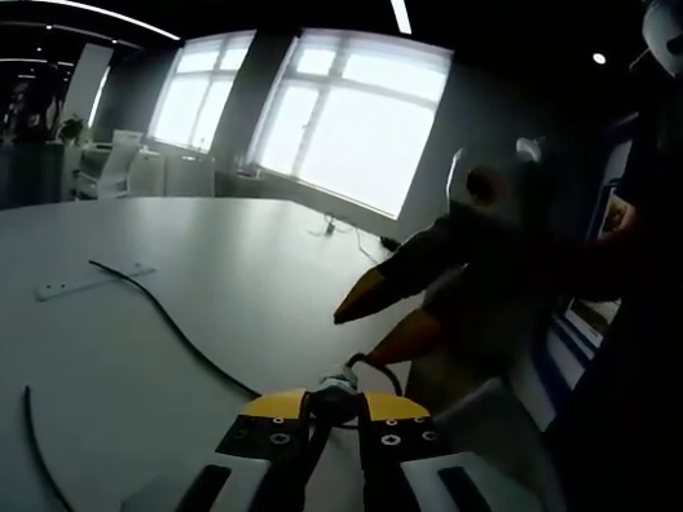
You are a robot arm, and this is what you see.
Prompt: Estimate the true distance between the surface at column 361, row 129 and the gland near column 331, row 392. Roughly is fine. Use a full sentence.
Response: Taking depth into account, the surface at column 361, row 129 and the gland near column 331, row 392 are 267cm apart.

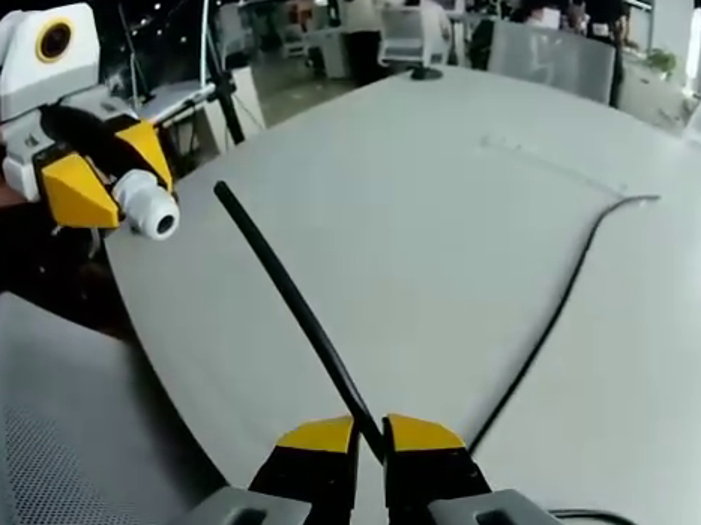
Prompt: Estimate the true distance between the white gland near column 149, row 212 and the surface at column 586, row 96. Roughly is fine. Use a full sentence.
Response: Taking depth into account, the white gland near column 149, row 212 and the surface at column 586, row 96 are 116cm apart.

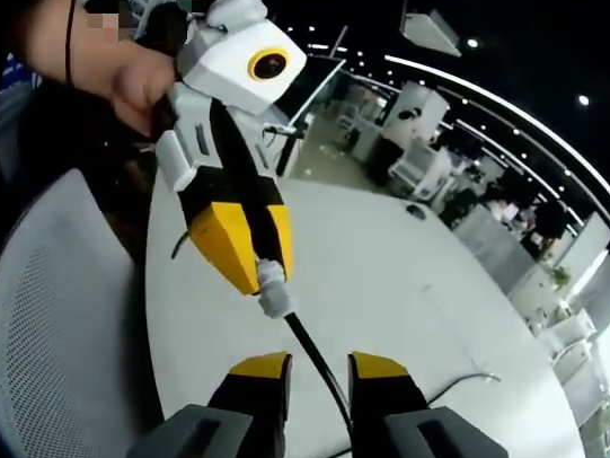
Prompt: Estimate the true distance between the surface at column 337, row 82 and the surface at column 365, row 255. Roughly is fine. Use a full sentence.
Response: Taking depth into account, the surface at column 337, row 82 and the surface at column 365, row 255 are 523cm apart.

